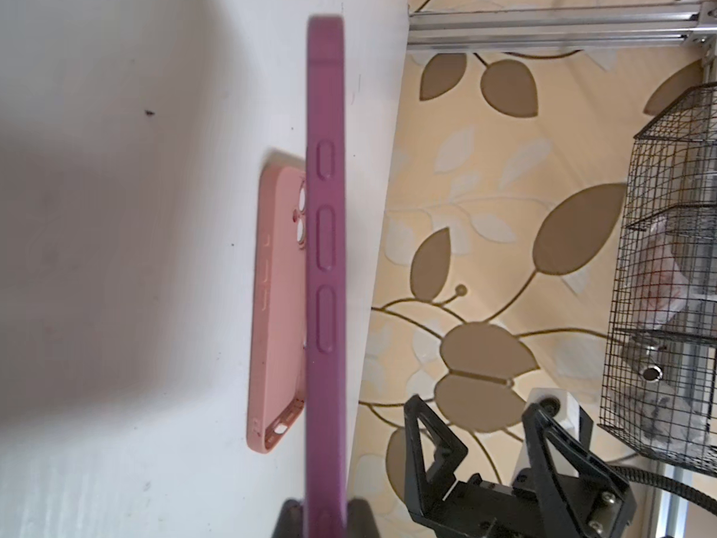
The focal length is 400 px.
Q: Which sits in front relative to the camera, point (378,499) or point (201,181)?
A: point (201,181)
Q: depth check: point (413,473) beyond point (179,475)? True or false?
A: true
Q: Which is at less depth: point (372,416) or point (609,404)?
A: point (609,404)
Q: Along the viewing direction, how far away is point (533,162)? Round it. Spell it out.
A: sixty-one centimetres
